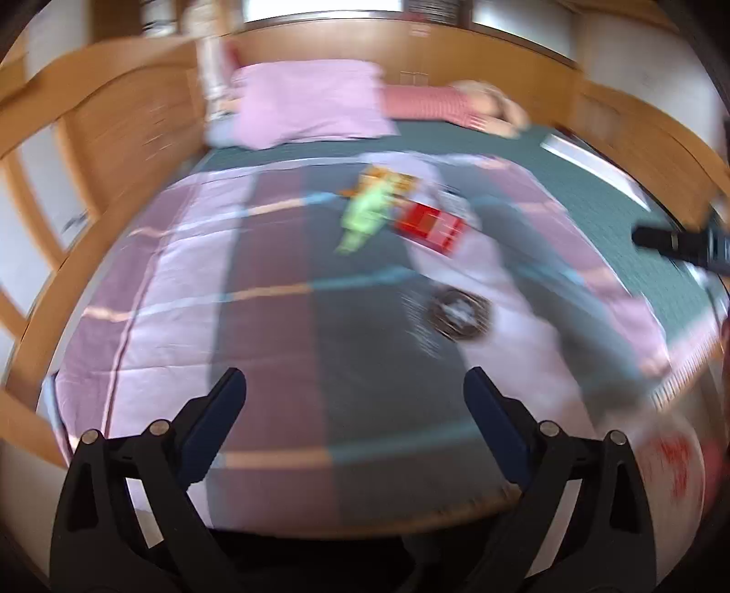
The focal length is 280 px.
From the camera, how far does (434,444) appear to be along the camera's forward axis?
0.720 feet

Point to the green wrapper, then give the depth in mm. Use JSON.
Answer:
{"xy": [367, 214], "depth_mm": 411}

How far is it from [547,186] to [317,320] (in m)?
0.672

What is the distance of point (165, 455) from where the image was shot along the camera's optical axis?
54mm

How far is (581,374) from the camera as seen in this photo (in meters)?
0.242

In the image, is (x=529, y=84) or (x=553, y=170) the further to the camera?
(x=529, y=84)

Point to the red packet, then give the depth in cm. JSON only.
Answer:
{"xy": [428, 226], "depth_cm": 38.6}

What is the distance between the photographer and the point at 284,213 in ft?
1.518

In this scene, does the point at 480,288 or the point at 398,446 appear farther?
the point at 480,288

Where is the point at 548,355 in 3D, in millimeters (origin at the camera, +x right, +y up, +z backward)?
(229, -73, -266)

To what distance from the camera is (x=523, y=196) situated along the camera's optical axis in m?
0.506

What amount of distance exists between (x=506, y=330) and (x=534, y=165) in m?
0.678

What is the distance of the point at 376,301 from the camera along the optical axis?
330 millimetres

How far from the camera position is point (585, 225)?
45.5 cm

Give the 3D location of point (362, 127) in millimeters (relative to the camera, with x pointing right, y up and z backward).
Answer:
(26, 485, -718)

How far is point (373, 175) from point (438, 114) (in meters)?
0.744

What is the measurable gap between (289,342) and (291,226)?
21.7 centimetres

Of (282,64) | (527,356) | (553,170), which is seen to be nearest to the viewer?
(527,356)

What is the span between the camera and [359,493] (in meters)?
0.193
